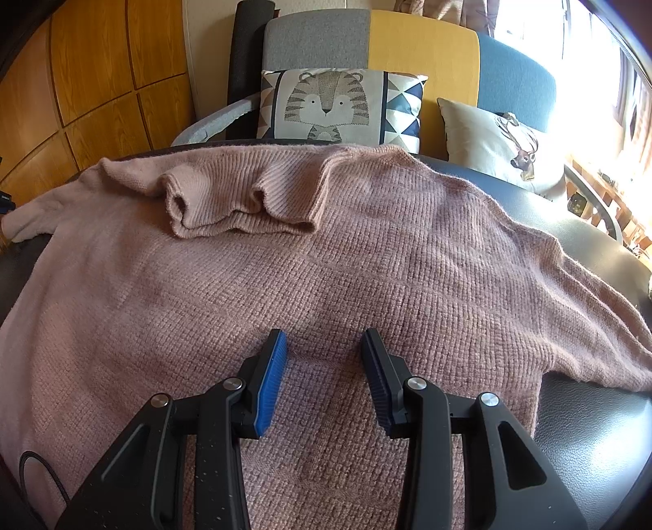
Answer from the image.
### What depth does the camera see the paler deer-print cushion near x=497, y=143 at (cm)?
About 51.6 cm

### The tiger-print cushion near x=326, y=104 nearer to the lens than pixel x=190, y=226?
Nope

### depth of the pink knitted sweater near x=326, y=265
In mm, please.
About 159 mm

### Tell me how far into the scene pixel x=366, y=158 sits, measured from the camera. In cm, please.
About 23.1 cm

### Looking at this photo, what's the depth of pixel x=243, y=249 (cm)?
About 16.7 cm

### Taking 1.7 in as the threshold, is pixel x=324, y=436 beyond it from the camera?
Yep

